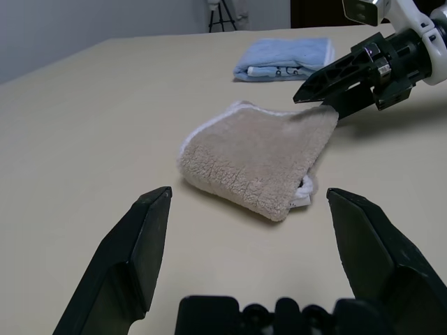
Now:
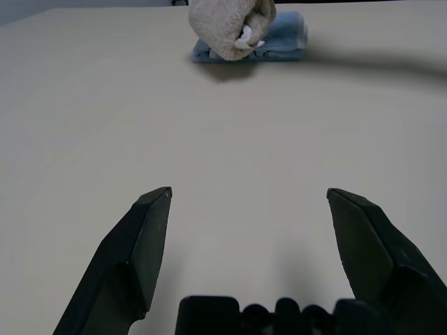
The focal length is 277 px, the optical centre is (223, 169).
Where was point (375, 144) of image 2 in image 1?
[410, 163]
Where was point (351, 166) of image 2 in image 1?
[385, 186]
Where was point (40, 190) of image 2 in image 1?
[95, 204]
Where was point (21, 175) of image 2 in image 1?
[78, 189]
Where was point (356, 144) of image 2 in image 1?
[390, 163]
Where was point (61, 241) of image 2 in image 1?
hidden
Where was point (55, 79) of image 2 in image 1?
[101, 98]
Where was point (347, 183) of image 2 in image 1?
[381, 203]
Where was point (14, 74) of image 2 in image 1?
[66, 93]
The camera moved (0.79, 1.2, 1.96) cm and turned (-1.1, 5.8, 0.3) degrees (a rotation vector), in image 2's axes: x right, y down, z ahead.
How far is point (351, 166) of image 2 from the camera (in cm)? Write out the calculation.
Match in image 1: (385, 186)
Lens distortion: small
Corrected for the turn = (385, 186) rotated by (1.1, -5.8, -0.3) degrees = (349, 179)
Disparity in y = 179 - 166 = 13 px
Pixels from centre = 179 - 169 = 10 px
Depth = (focal length · move down - pixels from centre · move ahead) / disparity = (277 · 1.2 - 10 · 1.96) / 13 = (332.4 - 19.6) / 13 = 312.8 / 13 = 24.1 cm
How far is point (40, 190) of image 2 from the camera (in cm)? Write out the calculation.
Match in image 1: (95, 204)
Lens distortion: small
Corrected for the turn = (95, 204) rotated by (1.1, -5.8, -0.3) degrees = (60, 201)
Disparity in x = 60 - 40 = 20 px
Pixels from centre = 60 - 223 = -163 px
Depth = (focal length · move right - pixels from centre · move ahead) / disparity = (277 · 0.79 - (-163) · 1.96) / 20 = (218.83 - (-319.48)) / 20 = 538.31 / 20 = 26.9 cm
